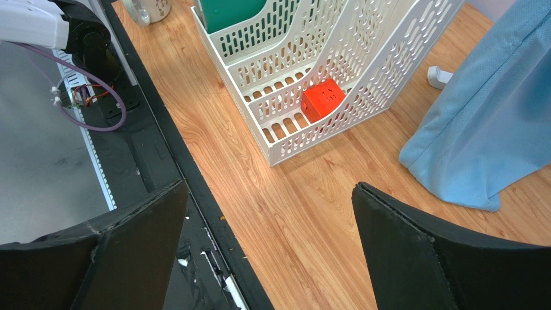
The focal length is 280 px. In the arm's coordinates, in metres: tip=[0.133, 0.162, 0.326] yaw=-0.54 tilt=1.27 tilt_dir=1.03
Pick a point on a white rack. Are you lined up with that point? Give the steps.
White rack: at (358, 42)
Where the gripper would land if lowered vertically: (272, 241)
Error right in the image ≈ 0.137 m
Error up in the image ≈ 0.284 m
Image right, in the arm's axes = (cos(yaw), sin(yaw)) = (cos(-0.54), sin(-0.54)) = (0.858, -0.514)
Image up, in the arm's axes = (-sin(yaw), cos(yaw)) = (0.514, 0.858)
Move = error right * image right + error up * image up = 0.137 * (0.858, -0.514) + 0.284 * (0.514, 0.858) = (0.264, 0.173) m
Target = tip + move = (0.133, 0.162) + (0.264, 0.173) = (0.397, 0.335) m
Distance to move = sqrt(0.264^2 + 0.173^2) = 0.316 m
Lined up (within 0.02 m)? 0.316 >= 0.02, so no
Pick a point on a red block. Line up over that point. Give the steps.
Red block: at (324, 96)
Where the gripper would land if lowered vertically: (272, 241)
Error right in the image ≈ 0.089 m
Error up in the image ≈ 0.227 m
Image right, in the arm's axes = (cos(yaw), sin(yaw)) = (cos(-0.54), sin(-0.54)) = (0.858, -0.514)
Image up, in the arm's axes = (-sin(yaw), cos(yaw)) = (0.514, 0.858)
Move = error right * image right + error up * image up = 0.089 * (0.858, -0.514) + 0.227 * (0.514, 0.858) = (0.193, 0.149) m
Target = tip + move = (0.133, 0.162) + (0.193, 0.149) = (0.326, 0.311) m
Distance to move = sqrt(0.193^2 + 0.149^2) = 0.244 m
Lined up before the move (within 0.02 m)? 0.244 >= 0.02, so no
